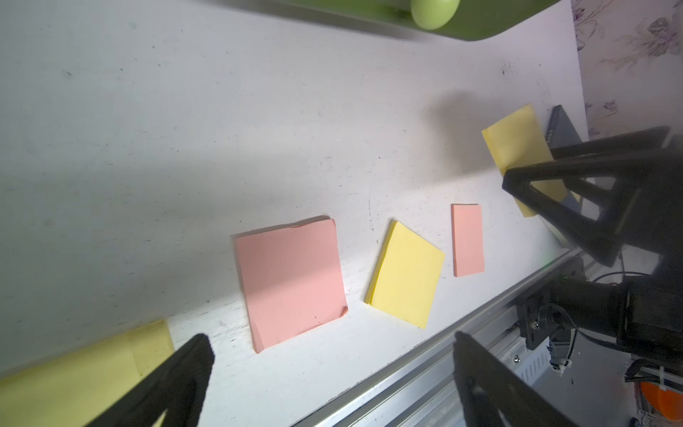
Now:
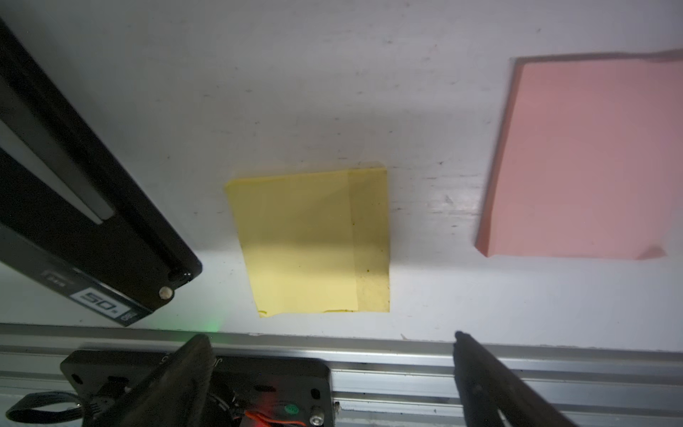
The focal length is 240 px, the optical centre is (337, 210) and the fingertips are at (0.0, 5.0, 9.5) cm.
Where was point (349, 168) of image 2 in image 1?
[129, 329]
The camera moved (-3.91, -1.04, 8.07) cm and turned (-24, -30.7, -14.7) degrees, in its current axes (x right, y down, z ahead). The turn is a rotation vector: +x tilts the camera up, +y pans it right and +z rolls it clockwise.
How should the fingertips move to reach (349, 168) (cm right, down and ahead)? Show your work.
In image 1: (129, 329)
Lens distortion: small
Without the rotation = (129, 329) rotated by (24, 30.7, 14.7) degrees = (295, 180)
Shift in x = 295 − 349 = -54 px
Pixels from centre = 295 − 337 = -42 px
Depth = (focal length × move right − pixels from centre × move ahead) / shift = (240 × (-3.91) − (-42) × 8.07) / (-54) = (-938.4 − (-338.94)) / (-54) = -599.46 / (-54) = 11.1 cm
Right of the camera ≈ 0.5 cm
Down from the camera ≈ -1.8 cm
From the fingertips = (right, down, depth) − fingertips = (0.5, -1.8, 11.1) − (0.0, 5.0, 9.5) = (0.5, -6.8, 1.6) cm
Between the fingers? no
